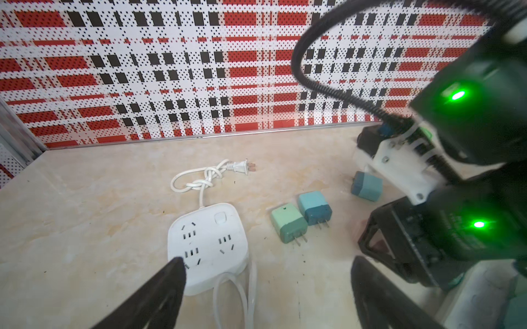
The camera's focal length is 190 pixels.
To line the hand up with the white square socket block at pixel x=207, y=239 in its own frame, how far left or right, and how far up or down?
7.7 centimeters left and 10.7 centimeters down.
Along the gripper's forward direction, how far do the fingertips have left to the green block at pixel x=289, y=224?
14.1 centimeters.
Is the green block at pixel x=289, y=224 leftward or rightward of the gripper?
Right.
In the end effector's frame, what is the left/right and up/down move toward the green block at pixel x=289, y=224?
3.5 centimeters right and 10.7 centimeters down.
